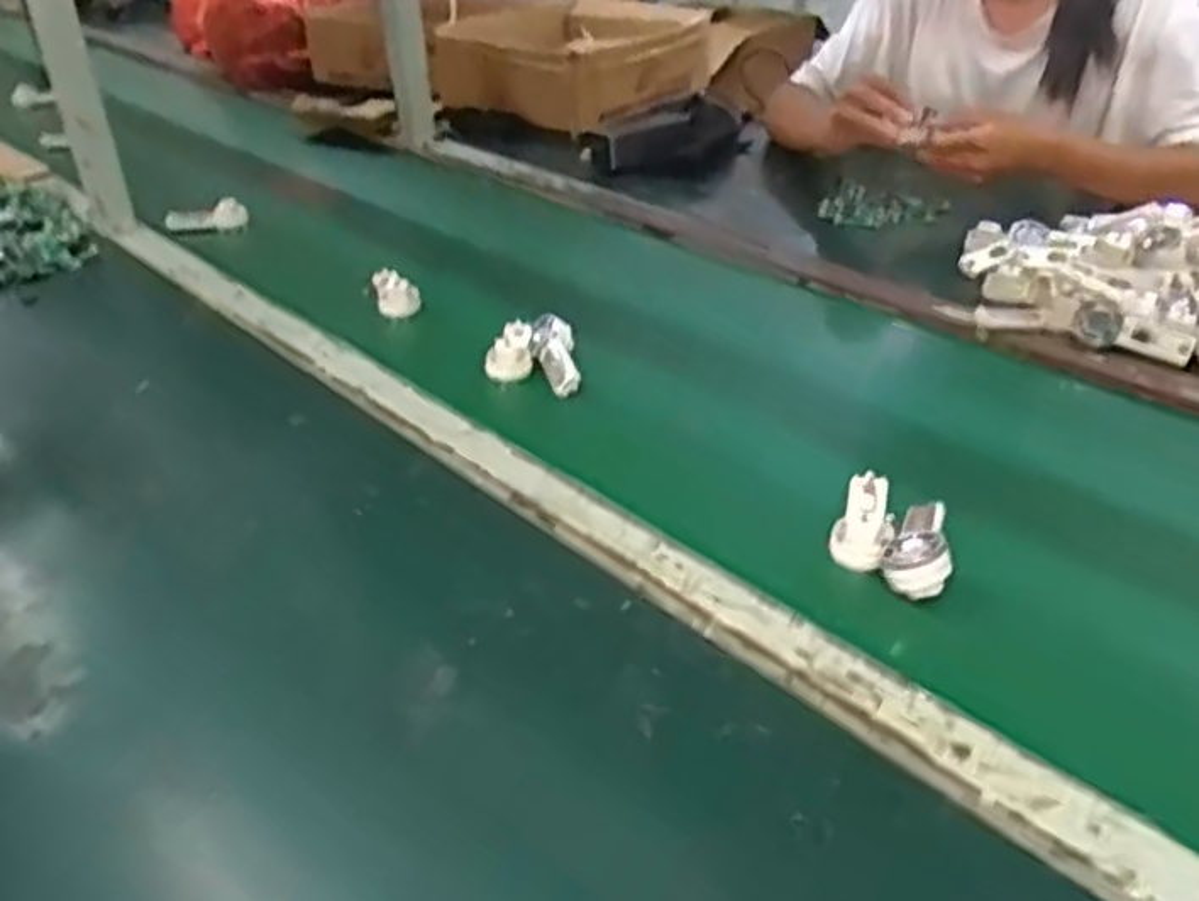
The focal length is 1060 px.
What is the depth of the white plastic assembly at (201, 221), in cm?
127.7
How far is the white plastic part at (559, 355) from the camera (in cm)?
91.4
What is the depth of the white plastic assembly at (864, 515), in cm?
70.8
